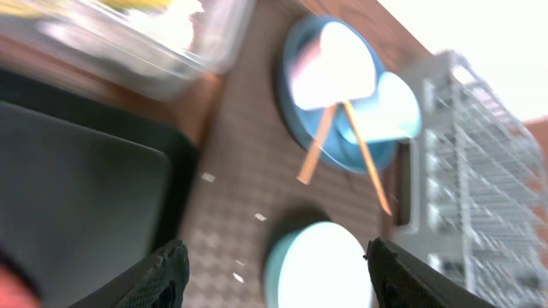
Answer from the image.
Input: Identify whichever of the spot at pixel (x=86, y=50) and the spot at pixel (x=498, y=110) lies farther from the camera. Answer in a sentence.
Output: It would be the spot at pixel (x=498, y=110).
Input: what depth is the spot at pixel (x=86, y=53) at
Tell me briefly.
Output: Looks like 203 mm.
Input: Give a pixel on a bowl, and its distance along the optical axis in mm. Not visible? Then just say skip.
Output: (x=321, y=262), 310 mm
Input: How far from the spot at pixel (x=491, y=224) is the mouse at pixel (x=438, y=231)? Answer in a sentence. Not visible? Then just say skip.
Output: skip
